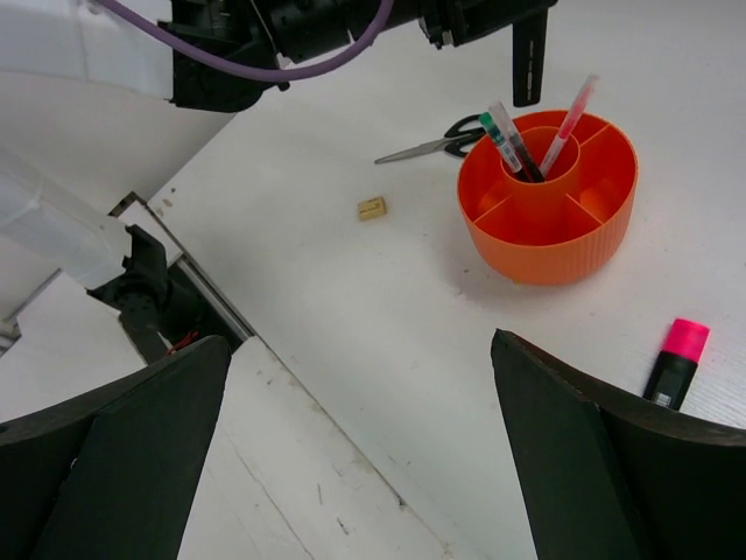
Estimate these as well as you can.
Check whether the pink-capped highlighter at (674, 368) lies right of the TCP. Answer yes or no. Yes
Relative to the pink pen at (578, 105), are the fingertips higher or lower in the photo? Lower
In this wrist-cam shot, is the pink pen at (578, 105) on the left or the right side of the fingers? Right
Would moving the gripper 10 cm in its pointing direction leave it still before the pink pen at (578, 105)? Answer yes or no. Yes
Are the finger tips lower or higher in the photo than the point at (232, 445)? Higher
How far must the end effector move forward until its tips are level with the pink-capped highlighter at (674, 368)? About 98 mm
